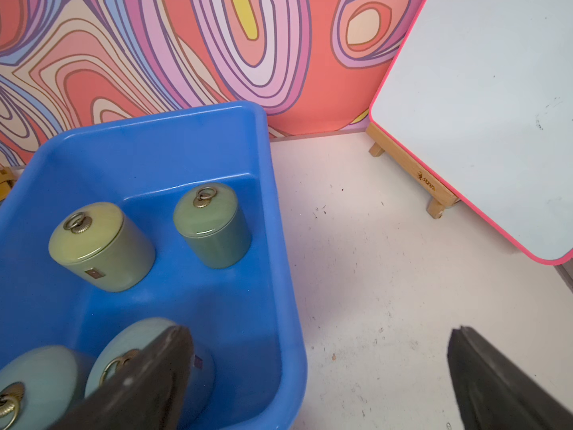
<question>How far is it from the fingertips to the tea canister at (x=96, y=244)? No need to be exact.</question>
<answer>about 344 mm</answer>
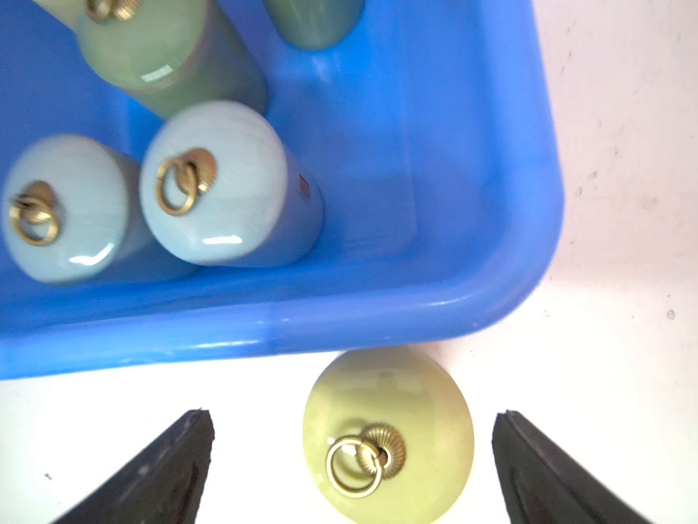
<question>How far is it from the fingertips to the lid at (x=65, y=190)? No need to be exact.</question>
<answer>about 186 mm</answer>
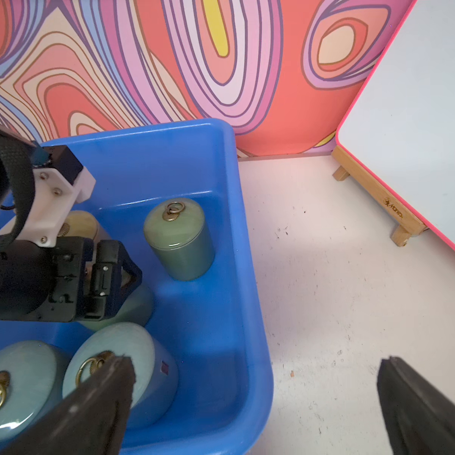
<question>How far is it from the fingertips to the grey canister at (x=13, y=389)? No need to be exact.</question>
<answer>about 260 mm</answer>
